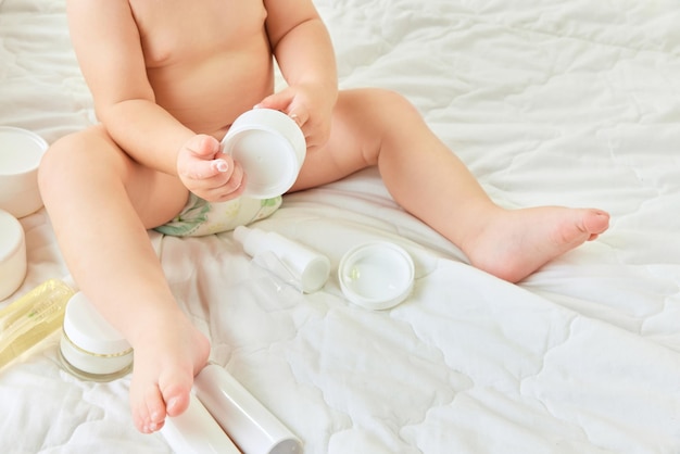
1. What's the depth of the cream jar on bed @ x=92, y=343 in this frame?
0.949 meters
2. Hey, how wide's the round flat lid @ x=376, y=275?
0.060 meters
3. Any idea how far the white plastic bottle @ x=287, y=255 is from the round flat lid @ x=376, y=275?
0.073 meters
4. Let me know the length of the cream jar on bed @ x=92, y=343.
0.065 meters
5. Estimate how far from the lens the white plastic bottle @ x=287, y=255 is.
1.039 meters
6. depth of the round flat lid @ x=376, y=275
1.045 meters
